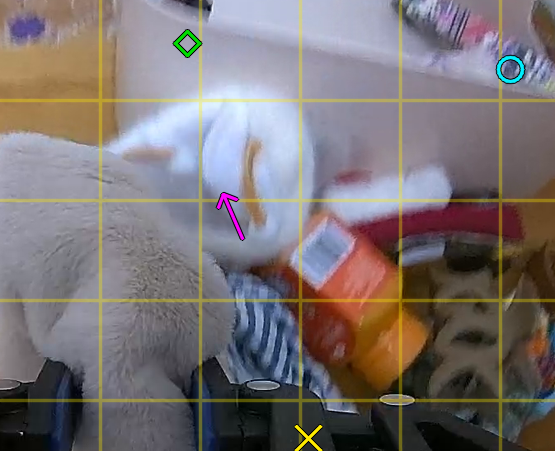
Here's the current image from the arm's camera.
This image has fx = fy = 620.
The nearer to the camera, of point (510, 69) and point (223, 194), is point (223, 194).
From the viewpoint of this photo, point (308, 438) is 88 mm away.
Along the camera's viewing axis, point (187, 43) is 234 mm out.
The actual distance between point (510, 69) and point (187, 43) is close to 233 mm.
